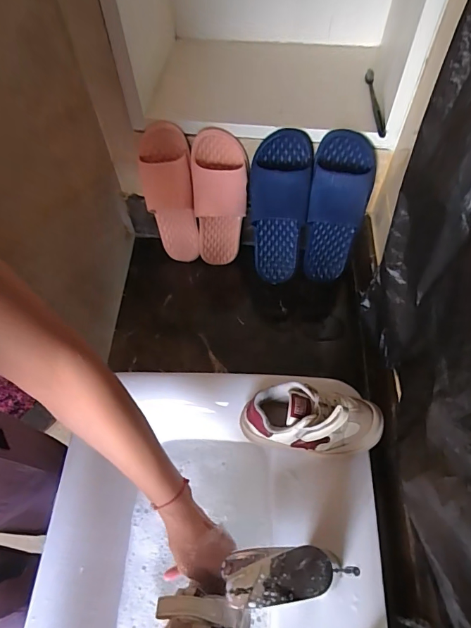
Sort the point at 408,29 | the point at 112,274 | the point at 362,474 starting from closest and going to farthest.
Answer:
the point at 362,474
the point at 408,29
the point at 112,274

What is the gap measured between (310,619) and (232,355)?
44.1 cm

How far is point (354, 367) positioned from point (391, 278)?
24.6 cm

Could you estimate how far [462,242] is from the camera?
36.3cm

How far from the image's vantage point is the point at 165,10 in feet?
3.383

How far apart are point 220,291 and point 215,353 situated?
0.151m

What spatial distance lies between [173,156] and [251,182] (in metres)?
0.147

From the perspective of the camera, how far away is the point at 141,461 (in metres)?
0.431

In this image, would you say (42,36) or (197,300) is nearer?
(42,36)

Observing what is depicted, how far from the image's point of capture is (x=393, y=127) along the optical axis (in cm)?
65.5

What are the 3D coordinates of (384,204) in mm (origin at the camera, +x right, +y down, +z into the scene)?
(292, -210, 805)

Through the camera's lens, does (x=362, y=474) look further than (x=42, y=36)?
No

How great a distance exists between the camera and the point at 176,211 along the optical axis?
80.5cm

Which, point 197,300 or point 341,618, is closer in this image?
point 341,618

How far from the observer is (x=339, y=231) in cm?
78.7

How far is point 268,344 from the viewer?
30.39 inches

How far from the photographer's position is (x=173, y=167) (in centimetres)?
74.1

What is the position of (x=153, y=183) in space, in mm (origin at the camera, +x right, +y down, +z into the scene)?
(-154, -240, 780)

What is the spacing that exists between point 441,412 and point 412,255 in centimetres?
19.5

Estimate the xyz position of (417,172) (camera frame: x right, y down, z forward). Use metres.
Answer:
(0.175, -0.133, 0.397)

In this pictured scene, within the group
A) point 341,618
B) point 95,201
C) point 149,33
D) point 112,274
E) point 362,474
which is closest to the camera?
point 341,618

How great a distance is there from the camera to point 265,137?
2.325 feet

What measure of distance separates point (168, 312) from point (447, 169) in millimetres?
557
